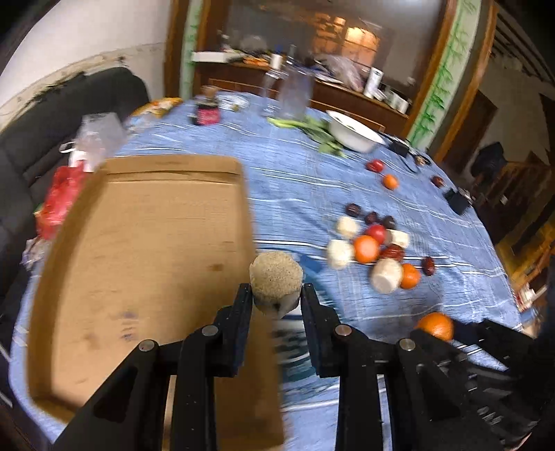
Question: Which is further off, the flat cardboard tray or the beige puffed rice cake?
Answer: flat cardboard tray

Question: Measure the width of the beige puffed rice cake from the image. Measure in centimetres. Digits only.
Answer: 2.8

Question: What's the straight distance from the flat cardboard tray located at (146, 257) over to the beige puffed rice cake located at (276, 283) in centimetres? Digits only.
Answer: 14.8

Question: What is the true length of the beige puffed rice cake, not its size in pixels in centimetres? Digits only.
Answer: 4.2

